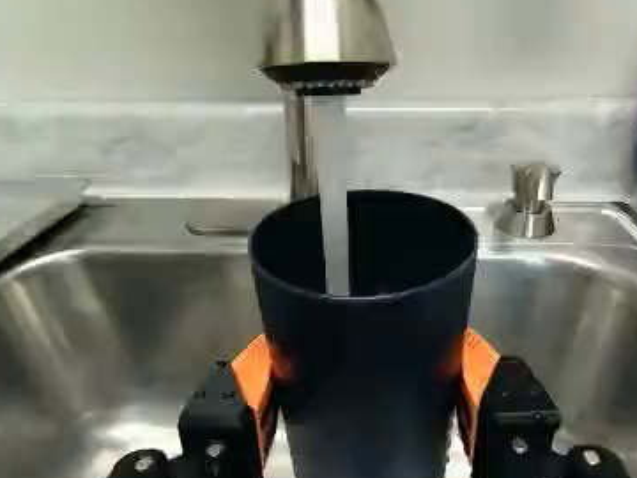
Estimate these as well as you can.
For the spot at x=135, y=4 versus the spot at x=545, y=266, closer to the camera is the spot at x=545, y=266.
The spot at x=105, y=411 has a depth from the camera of 18 in.
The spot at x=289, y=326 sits 5 in from the camera.
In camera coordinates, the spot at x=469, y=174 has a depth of 18 in.
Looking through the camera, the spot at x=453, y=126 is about 17 in away.
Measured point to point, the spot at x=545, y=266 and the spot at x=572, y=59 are 9 in apart.
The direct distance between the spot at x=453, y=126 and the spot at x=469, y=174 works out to 2 in.
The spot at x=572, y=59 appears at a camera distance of 16 in.
